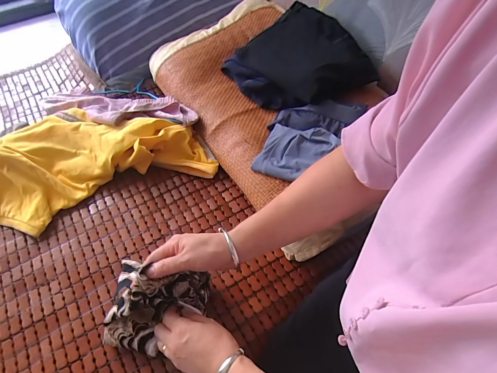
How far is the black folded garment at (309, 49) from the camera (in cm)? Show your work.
Endpoints: (257, 104), (347, 30)
True span ~ 24.6 cm
Apparent span = sqrt((347 - 257)**2 + (104 - 30)**2) = 117 px
Focal length ~ 280 px
Distance = focal length * true span / apparent span = 280 * 24.6 / 117 = 58.9 cm
